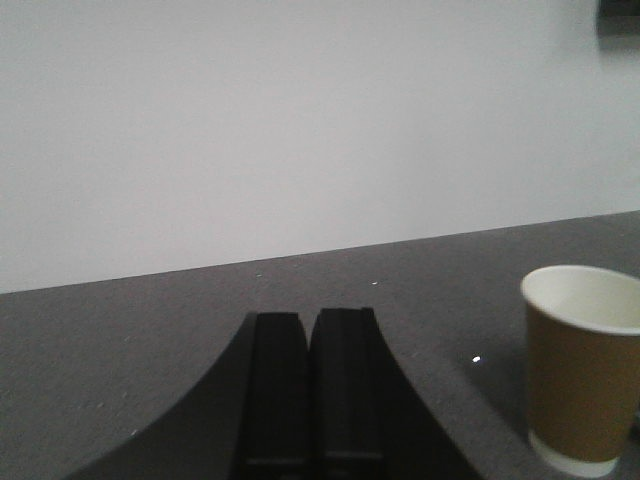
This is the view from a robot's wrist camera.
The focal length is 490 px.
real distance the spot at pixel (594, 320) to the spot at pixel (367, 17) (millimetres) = 452
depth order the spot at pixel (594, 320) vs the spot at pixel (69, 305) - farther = spot at pixel (69, 305)
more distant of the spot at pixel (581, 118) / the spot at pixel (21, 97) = spot at pixel (581, 118)
